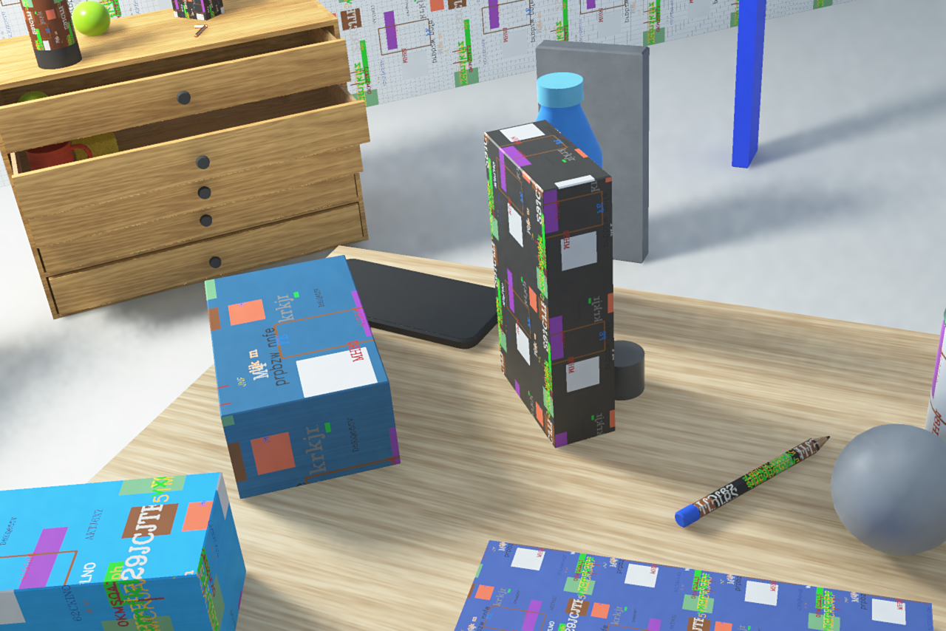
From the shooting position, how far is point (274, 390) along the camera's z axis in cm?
65.9

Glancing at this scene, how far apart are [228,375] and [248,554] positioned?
10.7cm

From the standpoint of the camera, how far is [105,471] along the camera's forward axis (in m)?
0.706

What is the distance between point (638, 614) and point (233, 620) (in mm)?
204

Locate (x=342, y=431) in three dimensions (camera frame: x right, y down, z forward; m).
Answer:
(-0.076, 0.067, 0.667)

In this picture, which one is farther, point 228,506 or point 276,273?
point 276,273

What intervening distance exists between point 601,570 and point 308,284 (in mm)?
290

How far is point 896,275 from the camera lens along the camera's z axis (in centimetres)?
241.7

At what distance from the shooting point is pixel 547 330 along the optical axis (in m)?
0.650

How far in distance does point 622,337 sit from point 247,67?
171.6cm

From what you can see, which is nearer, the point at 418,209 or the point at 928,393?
the point at 928,393

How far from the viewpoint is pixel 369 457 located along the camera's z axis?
68.2cm

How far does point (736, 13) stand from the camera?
383.3 cm

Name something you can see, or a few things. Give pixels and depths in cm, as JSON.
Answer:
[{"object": "pencil", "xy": [748, 482], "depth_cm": 64.1}, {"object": "box", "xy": [553, 278], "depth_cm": 63.1}]

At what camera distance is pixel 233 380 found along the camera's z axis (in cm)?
67.1

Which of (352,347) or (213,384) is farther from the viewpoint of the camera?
(213,384)

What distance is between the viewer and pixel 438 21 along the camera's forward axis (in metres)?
3.441

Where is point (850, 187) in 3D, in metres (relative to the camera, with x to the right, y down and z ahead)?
(0.915, -0.311, 2.782)
